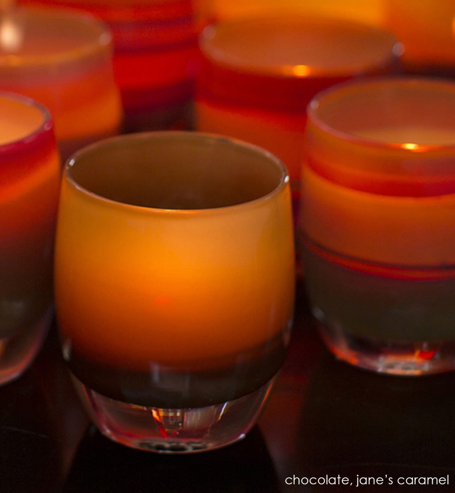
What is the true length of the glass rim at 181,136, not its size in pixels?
approx. 0.079 m
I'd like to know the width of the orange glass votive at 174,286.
approx. 0.080 m
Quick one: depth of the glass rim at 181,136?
approx. 0.440 m
